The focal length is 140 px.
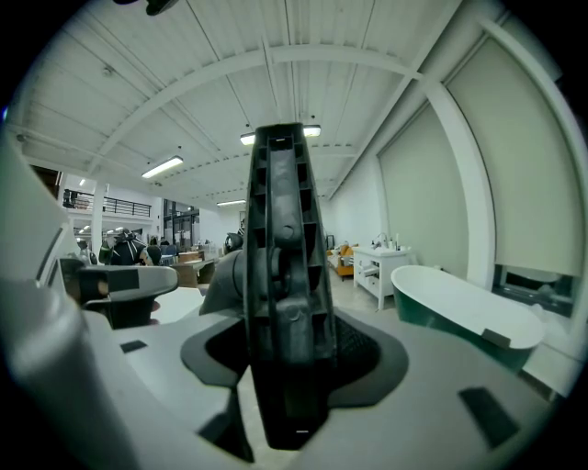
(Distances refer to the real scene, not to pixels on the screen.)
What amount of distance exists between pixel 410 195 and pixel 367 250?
3.445ft

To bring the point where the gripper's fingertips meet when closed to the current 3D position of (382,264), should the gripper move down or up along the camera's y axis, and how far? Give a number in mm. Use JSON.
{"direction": "down", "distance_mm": 312}

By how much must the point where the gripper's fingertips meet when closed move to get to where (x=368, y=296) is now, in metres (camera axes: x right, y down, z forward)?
(1.207, 0.934, 1.895)

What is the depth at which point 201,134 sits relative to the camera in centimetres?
177.5

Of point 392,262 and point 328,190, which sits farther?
point 328,190

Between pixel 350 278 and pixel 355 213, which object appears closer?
pixel 350 278

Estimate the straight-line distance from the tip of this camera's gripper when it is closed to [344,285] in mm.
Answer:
2914

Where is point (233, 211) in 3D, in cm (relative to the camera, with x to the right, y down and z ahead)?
(-219.5, -89.0, 471.5)

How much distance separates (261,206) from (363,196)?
11.015 ft

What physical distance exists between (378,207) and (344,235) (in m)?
2.053

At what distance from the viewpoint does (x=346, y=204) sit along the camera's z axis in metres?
3.971

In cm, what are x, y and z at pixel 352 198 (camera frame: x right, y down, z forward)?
(155.6, -102.2, 354.8)

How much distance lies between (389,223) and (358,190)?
125.8 centimetres

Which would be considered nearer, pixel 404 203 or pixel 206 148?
pixel 404 203

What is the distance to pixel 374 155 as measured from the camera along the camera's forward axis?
2.336 m

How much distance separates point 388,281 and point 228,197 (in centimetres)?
487.8

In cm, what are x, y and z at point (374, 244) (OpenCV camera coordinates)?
(144.8, 15.2, 233.3)

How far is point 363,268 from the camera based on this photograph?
1736 mm

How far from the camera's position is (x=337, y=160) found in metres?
3.233

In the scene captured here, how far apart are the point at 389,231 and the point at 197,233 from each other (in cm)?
584.4

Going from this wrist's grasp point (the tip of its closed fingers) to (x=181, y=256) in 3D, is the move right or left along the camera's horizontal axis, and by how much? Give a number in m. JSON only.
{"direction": "left", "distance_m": 3.784}

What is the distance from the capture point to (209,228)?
14.995 feet

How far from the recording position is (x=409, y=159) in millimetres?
1529

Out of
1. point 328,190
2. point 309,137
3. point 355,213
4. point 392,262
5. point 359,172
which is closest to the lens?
point 392,262

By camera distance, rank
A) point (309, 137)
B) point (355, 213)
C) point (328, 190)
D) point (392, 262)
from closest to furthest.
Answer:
point (392, 262) → point (309, 137) → point (355, 213) → point (328, 190)

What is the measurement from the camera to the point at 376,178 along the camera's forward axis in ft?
7.672

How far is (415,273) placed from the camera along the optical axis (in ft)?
3.648
